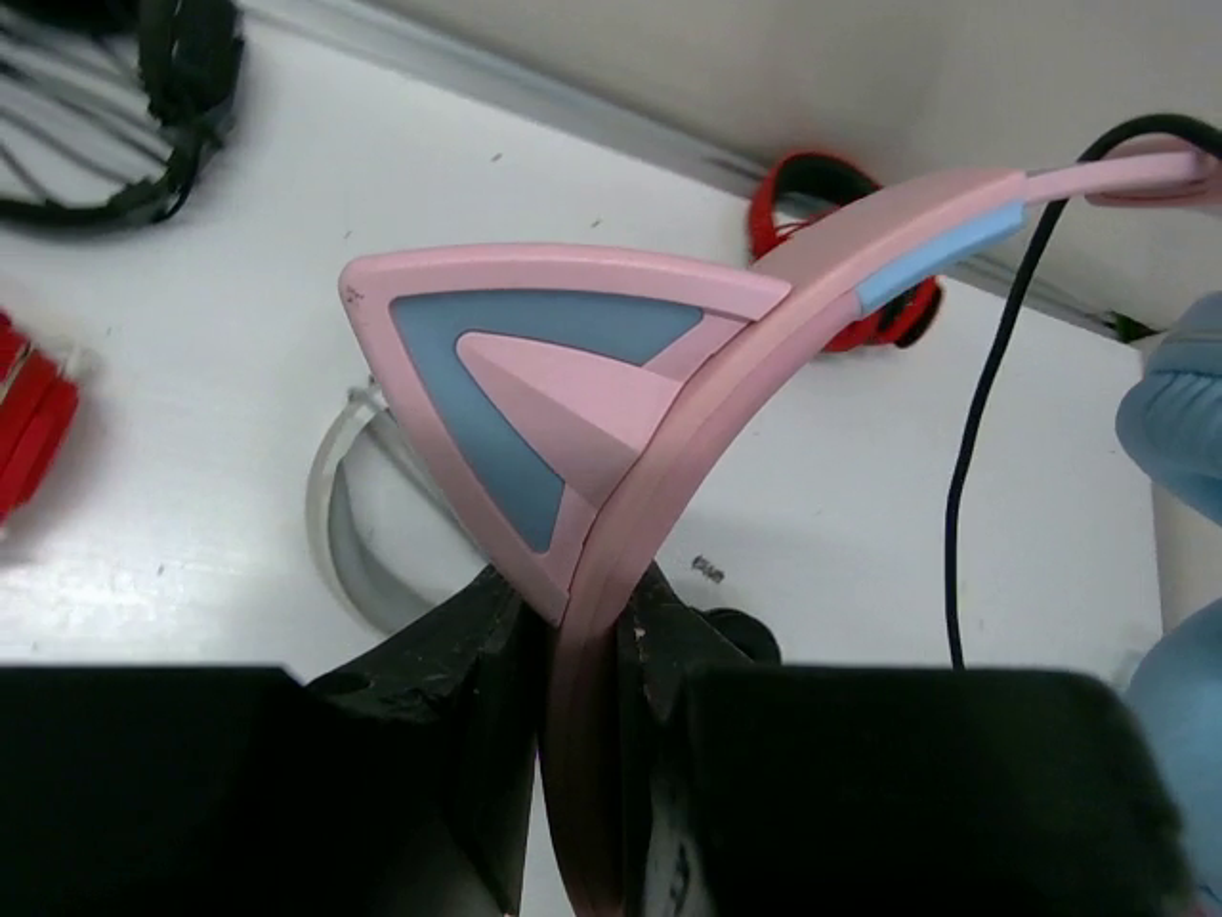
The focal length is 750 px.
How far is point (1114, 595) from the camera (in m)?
0.744
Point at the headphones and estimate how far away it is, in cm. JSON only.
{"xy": [188, 39], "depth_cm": 39.4}
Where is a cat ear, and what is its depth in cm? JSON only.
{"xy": [531, 363], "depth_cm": 9.2}
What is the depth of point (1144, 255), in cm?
71.9
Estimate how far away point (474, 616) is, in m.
0.099
